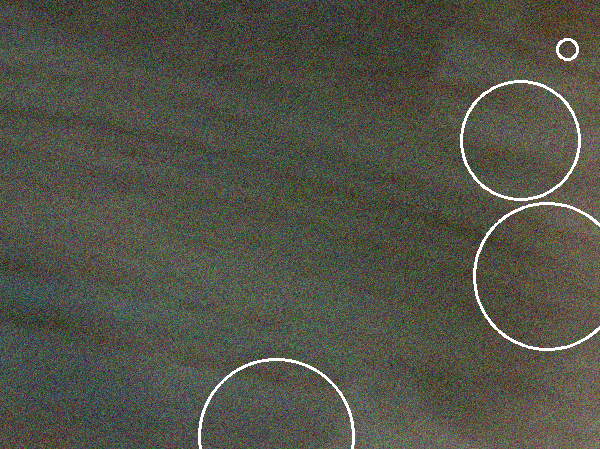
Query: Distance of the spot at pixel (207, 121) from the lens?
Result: 23.7 cm.
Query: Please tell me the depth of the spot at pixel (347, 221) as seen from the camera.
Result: 23.5 cm.
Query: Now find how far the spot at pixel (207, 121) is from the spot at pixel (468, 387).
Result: 9.6 cm.
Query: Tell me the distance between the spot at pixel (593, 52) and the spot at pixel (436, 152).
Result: 4.8 cm.
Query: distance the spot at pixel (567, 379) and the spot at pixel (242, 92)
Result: 11.2 cm.
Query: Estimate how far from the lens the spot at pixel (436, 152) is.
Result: 23.5 cm.
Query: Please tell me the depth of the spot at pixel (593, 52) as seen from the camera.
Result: 23.7 cm.
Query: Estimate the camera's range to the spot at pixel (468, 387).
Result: 23.3 cm.
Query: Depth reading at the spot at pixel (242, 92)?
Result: 23.7 cm.
